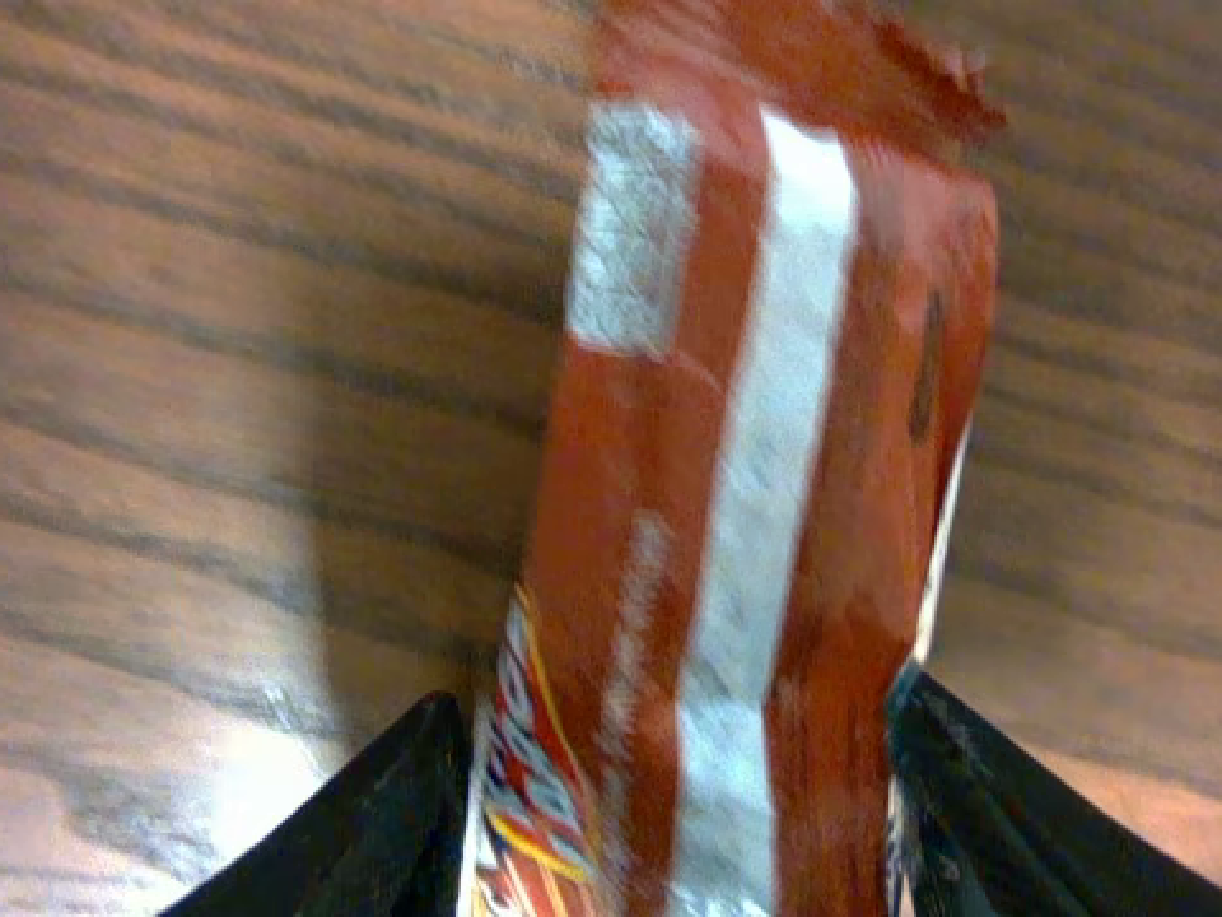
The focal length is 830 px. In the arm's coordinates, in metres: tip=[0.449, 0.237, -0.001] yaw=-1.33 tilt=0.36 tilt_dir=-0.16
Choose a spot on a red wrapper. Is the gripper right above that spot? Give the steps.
Red wrapper: pixel (787, 238)
Where the gripper would land: (650, 758)
Error right in the picture ≈ 0.013 m
Error up in the picture ≈ 0.059 m
Picture right, in the arm's axes = (cos(yaw), sin(yaw)) = (cos(-1.33), sin(-1.33)) = (0.238, -0.971)
Picture up, in the arm's axes = (-sin(yaw), cos(yaw)) = (0.971, 0.238)
Move = error right * picture right + error up * picture up = 0.013 * (0.238, -0.971) + 0.059 * (0.971, 0.238) = (0.060, 0.001) m
New position = tip + move = (0.449, 0.237) + (0.060, 0.001) = (0.509, 0.238) m
Distance to move = sqrt(0.060^2 + 0.001^2) = 0.060 m
Lined up (within 0.02 m)? 0.060 >= 0.02, so no
